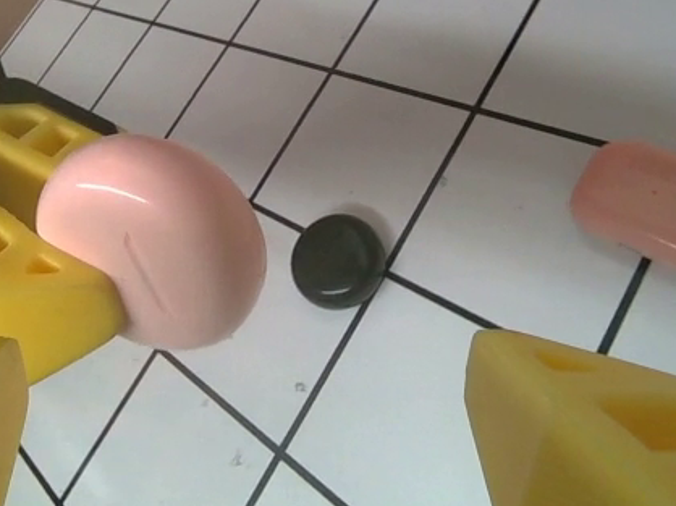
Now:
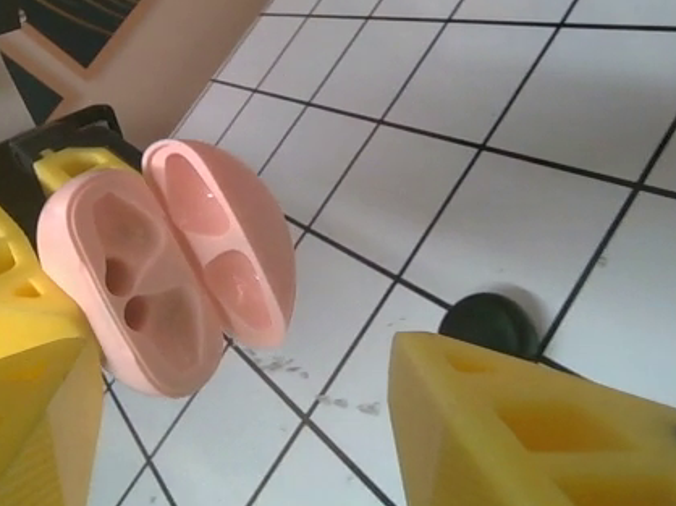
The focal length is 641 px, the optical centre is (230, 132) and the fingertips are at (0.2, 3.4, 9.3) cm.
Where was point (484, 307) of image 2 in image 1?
[338, 229]
